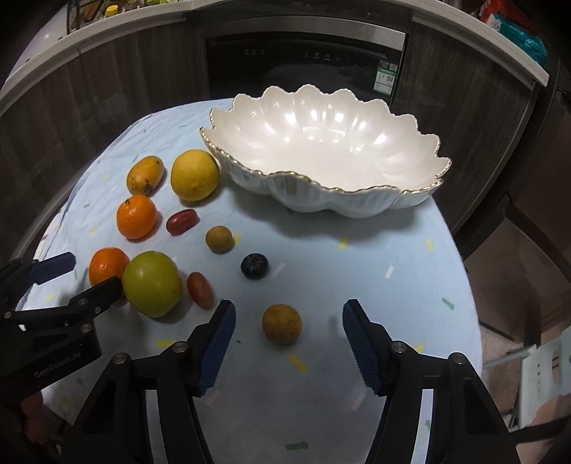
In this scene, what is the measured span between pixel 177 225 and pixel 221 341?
5.45 inches

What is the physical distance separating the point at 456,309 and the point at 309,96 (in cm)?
35.9

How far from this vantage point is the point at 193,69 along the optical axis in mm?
517

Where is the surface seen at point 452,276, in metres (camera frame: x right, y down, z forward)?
(0.162, 0.030, 0.172)

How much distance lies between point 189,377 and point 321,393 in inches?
3.86

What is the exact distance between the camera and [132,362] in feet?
0.202

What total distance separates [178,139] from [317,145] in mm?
228

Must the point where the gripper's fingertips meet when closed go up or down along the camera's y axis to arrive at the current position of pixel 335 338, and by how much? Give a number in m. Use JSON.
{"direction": "down", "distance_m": 0.030}

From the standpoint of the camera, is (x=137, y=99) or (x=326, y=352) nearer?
(x=326, y=352)

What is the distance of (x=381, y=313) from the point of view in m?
0.156

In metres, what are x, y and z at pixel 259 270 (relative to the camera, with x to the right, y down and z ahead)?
(-0.023, 0.019, 0.166)

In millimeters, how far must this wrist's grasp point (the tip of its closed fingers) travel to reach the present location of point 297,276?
47

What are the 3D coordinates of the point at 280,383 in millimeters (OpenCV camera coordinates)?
(-5, 92, 126)

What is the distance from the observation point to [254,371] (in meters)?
0.131

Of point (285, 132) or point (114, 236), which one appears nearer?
point (114, 236)

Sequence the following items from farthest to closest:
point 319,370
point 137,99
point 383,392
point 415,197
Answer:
point 137,99 → point 415,197 → point 319,370 → point 383,392

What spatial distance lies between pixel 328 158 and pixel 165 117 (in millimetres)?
372

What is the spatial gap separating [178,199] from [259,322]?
167mm

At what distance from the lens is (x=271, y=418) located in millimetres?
111

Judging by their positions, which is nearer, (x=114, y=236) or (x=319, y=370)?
(x=319, y=370)

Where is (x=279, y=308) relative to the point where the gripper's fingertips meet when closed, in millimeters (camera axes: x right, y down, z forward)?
(-7, 5, 11)

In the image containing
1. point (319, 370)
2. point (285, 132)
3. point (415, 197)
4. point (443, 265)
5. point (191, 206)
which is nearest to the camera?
point (319, 370)

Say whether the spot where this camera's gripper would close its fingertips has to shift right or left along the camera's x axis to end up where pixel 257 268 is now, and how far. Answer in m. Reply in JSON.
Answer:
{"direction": "left", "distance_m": 0.025}

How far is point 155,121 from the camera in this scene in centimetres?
35.4

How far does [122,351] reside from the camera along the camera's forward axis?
12.4 centimetres

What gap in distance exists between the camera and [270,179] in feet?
0.483

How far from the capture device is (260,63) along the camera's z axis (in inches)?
18.08
